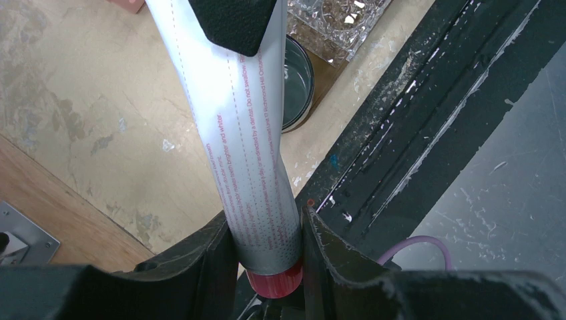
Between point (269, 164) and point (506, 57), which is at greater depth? point (506, 57)
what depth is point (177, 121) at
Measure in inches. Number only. 15
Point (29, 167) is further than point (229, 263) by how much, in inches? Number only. 12
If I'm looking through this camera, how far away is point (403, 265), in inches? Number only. 14
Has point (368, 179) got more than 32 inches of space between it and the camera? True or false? False.
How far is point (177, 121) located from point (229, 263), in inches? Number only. 13
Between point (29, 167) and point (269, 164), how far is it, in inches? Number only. 18
